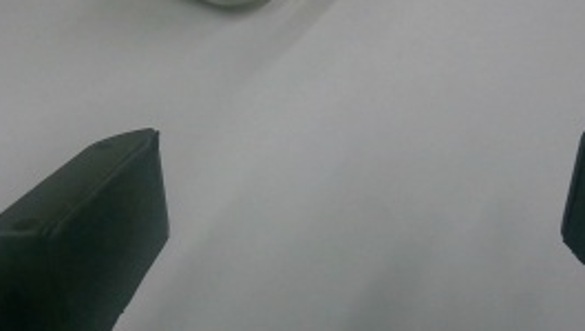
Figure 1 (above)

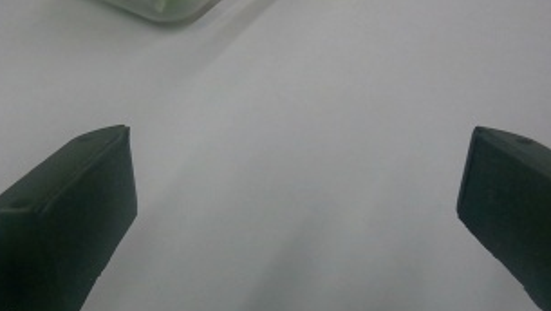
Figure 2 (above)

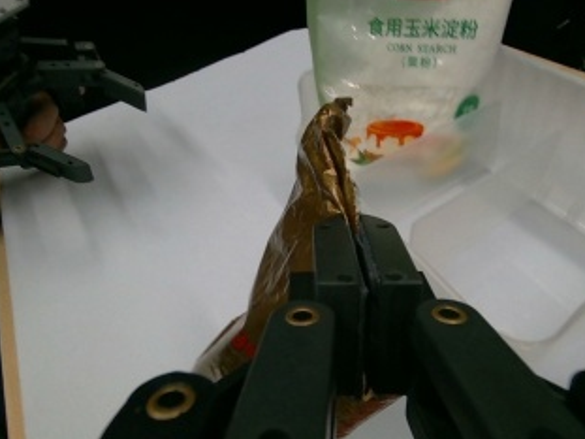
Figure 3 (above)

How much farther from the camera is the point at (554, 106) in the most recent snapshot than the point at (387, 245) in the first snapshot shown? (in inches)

4.0

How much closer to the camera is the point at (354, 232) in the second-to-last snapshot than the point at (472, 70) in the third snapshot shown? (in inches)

4.9

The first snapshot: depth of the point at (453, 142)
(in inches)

6.5

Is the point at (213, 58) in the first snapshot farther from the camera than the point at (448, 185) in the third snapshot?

Nope.

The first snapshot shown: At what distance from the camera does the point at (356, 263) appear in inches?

5.8

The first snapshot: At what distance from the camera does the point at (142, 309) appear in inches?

6.2

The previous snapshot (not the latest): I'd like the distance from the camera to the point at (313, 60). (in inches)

8.1

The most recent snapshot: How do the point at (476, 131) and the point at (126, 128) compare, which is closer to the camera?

point at (476, 131)

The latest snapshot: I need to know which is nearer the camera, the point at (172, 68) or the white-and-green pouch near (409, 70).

white-and-green pouch near (409, 70)

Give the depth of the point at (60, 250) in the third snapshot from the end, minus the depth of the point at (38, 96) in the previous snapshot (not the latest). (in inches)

-5.4

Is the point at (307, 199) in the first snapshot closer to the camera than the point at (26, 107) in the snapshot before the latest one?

Yep.

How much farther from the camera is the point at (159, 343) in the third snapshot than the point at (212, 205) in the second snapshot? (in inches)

4.5

